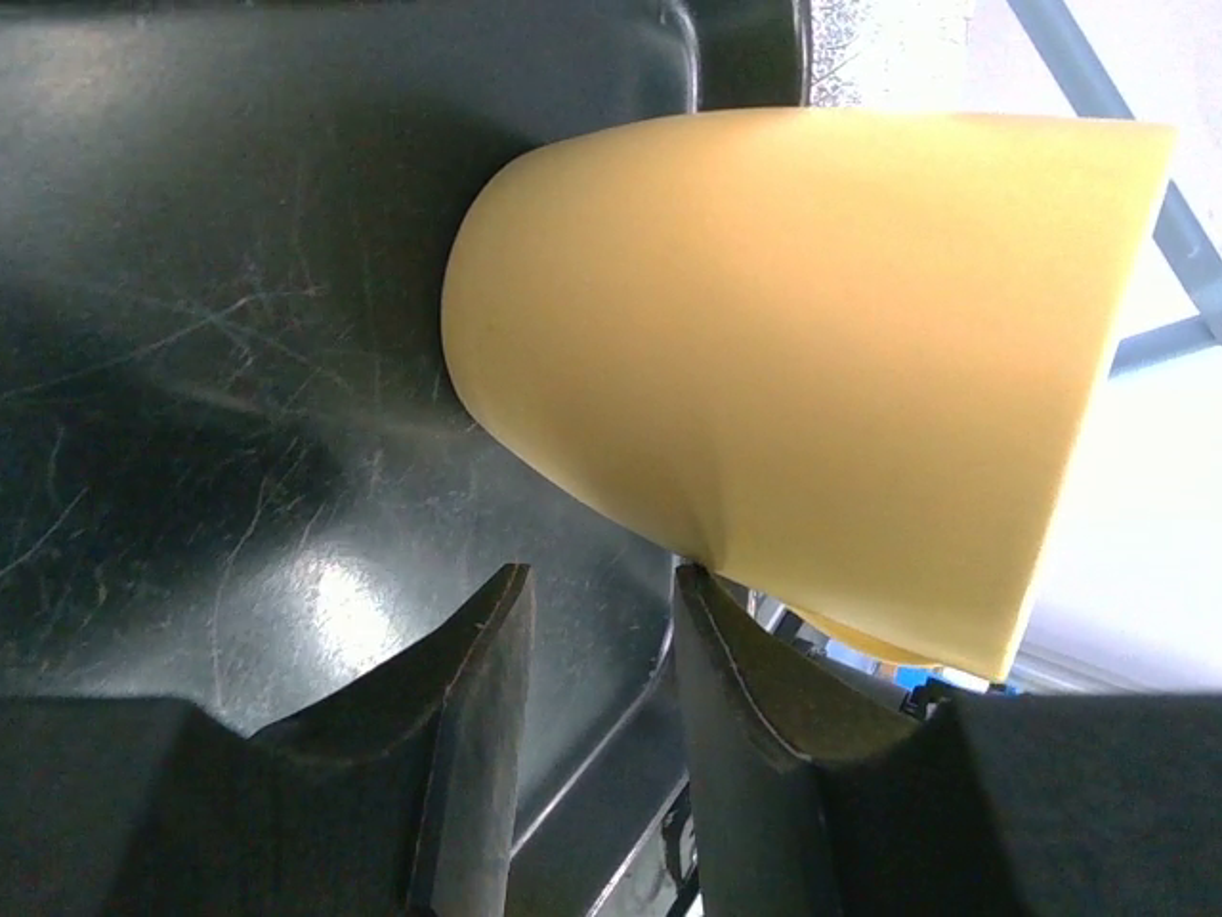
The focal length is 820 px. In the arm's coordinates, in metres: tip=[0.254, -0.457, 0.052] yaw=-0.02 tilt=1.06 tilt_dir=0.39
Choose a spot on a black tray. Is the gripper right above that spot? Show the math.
Black tray: pixel (161, 491)
Spot straight below the gripper: (453, 513)
Offset right in the picture ≈ -0.054 m
Offset up in the picture ≈ 0.032 m
Picture right, in the arm's axes = (cos(yaw), sin(yaw)) = (cos(-0.02), sin(-0.02)) = (1.000, -0.020)
Picture up, in the arm's axes = (-sin(yaw), cos(yaw)) = (0.020, 1.000)
Move = offset right × picture right + offset up × picture up = -0.054 × (1.000, -0.020) + 0.032 × (0.020, 1.000) = (-0.053, 0.033) m
New position = tip + move = (0.254, -0.457) + (-0.053, 0.033) = (0.201, -0.424) m
Distance to move = √((-0.053)² + 0.033²) = 0.062 m
Lined up (within 0.02 m)? 0.062 ≥ 0.02, so no
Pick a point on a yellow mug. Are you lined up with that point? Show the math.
Yellow mug: pixel (779, 304)
Spot straight below the gripper: (453, 513)
Offset right in the picture ≈ -0.003 m
Offset up in the picture ≈ 0.056 m
Picture right, in the arm's axes = (cos(yaw), sin(yaw)) = (cos(-0.02), sin(-0.02)) = (1.000, -0.020)
Picture up, in the arm's axes = (-sin(yaw), cos(yaw)) = (0.020, 1.000)
Move = offset right × picture right + offset up × picture up = -0.003 × (1.000, -0.020) + 0.056 × (0.020, 1.000) = (-0.002, 0.056) m
New position = tip + move = (0.254, -0.457) + (-0.002, 0.056) = (0.252, -0.401) m
Distance to move = √((-0.002)² + 0.056²) = 0.056 m
Lined up (within 0.02 m)? 0.056 ≥ 0.02, so no
